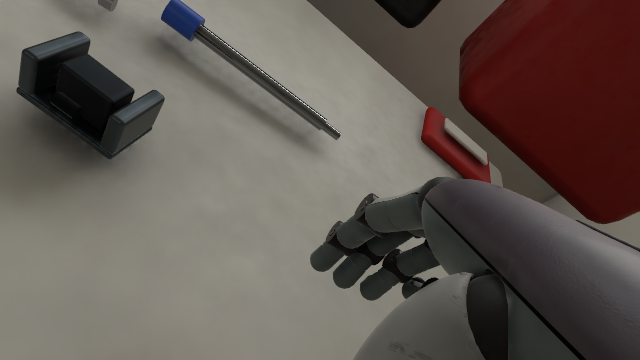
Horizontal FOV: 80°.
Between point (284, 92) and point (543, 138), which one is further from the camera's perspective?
point (543, 138)

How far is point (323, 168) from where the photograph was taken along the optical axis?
65.1 cm

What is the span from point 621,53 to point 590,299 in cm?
126.6

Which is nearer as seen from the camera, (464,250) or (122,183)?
(464,250)

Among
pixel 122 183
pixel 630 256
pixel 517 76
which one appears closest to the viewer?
pixel 630 256

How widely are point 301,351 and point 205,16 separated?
23.55 inches

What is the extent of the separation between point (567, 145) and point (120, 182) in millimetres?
1256

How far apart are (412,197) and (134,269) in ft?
1.096

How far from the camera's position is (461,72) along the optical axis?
1337 millimetres

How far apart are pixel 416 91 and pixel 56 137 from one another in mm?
2534

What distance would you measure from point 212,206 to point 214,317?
13.7cm

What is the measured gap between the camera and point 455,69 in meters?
2.524

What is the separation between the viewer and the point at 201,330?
0.382 meters

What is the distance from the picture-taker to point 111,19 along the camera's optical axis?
1.838ft

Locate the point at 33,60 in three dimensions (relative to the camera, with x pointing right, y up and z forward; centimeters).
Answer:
(-26.1, 10.9, 34.8)

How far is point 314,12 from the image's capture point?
101.8 cm

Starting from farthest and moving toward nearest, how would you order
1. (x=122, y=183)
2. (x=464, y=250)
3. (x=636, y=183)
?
(x=636, y=183) → (x=122, y=183) → (x=464, y=250)

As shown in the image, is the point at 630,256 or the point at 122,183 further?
the point at 122,183

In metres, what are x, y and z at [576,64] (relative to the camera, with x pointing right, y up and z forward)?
(0.709, 0.319, 1.058)

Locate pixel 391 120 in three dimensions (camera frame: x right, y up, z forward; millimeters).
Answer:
(171, 142, 913)

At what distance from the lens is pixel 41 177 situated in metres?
0.377

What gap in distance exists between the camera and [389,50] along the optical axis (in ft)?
8.463

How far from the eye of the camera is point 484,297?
0.252 ft
